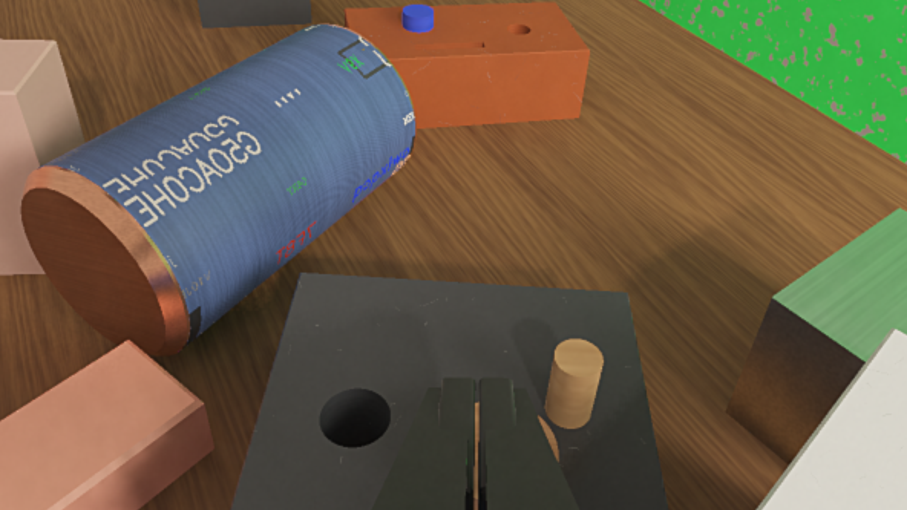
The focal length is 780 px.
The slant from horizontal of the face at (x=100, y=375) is 0°.
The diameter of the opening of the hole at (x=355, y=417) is 1.7 centimetres.
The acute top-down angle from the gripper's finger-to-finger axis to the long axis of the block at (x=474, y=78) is 13°.
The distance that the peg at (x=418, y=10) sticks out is 0.7 centimetres.
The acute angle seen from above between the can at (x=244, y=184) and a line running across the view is 58°.
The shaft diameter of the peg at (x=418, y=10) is 1.4 centimetres.
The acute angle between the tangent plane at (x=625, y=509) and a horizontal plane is 0°.
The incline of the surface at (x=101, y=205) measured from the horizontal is 48°.
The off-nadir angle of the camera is 48°.
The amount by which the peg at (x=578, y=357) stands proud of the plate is 1.9 centimetres.
